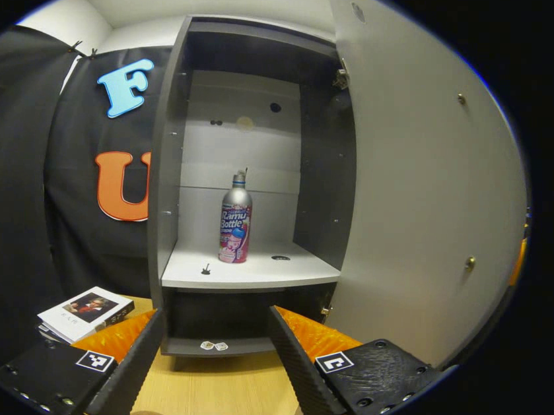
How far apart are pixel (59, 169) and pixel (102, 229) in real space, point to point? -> It comes to 35.8 centimetres.
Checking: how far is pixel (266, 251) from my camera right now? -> Estimated at 51.8 centimetres.
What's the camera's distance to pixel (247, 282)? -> Pixel (247, 282) sits about 32.8 centimetres away.
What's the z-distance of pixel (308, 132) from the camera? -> Its depth is about 59.4 centimetres.
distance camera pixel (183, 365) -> It's 36.4 centimetres away.
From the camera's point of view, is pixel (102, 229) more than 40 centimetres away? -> Yes
